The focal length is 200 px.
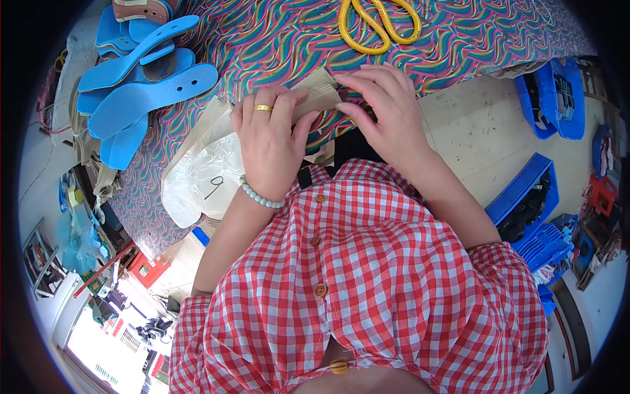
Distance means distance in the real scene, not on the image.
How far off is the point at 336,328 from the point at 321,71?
0.276 metres

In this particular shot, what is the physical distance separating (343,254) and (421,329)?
3.73 inches

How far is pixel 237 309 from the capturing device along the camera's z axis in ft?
0.459

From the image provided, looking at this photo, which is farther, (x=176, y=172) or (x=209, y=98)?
(x=176, y=172)

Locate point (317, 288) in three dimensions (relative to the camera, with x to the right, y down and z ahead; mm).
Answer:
(-9, 73, 161)

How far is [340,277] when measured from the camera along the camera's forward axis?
0.160 metres

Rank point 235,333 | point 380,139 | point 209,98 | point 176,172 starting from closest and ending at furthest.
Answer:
point 235,333 < point 380,139 < point 209,98 < point 176,172

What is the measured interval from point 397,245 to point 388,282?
0.112 ft

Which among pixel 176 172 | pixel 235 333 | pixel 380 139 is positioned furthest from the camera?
pixel 176 172

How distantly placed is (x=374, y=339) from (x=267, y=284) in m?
0.096

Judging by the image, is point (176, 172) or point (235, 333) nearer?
point (235, 333)

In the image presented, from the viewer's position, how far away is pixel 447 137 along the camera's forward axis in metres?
0.841

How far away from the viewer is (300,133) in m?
0.231

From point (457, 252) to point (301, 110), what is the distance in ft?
0.758

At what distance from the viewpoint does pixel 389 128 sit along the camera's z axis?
197 millimetres

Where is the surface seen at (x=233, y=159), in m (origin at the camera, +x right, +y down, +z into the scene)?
(-0.144, -0.067, 0.277)

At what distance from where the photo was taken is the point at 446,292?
0.128 m

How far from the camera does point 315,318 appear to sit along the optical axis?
0.468 ft

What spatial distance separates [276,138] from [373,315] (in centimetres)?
17.9

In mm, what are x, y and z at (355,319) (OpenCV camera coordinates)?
(21, 87, 132)

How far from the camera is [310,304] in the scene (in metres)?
0.153

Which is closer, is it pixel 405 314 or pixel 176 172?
pixel 405 314

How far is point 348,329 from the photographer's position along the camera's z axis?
0.421ft
